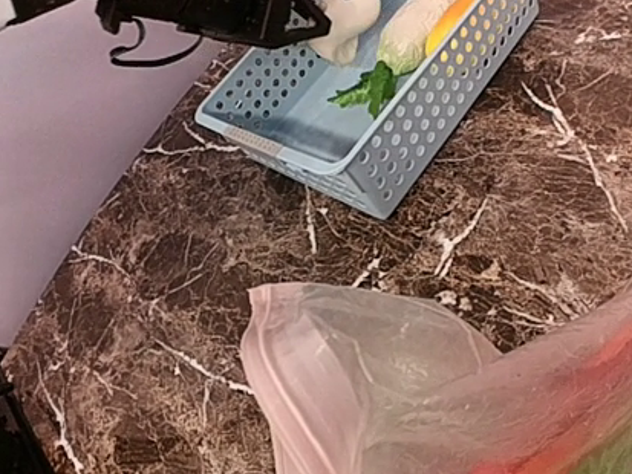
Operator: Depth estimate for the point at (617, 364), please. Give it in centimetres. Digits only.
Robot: 21.2
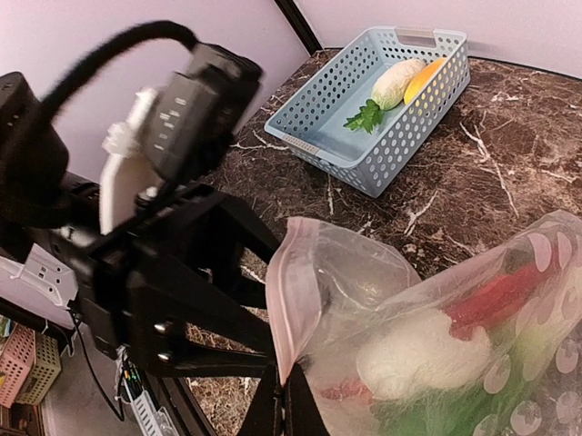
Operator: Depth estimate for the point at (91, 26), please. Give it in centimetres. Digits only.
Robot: 45.7
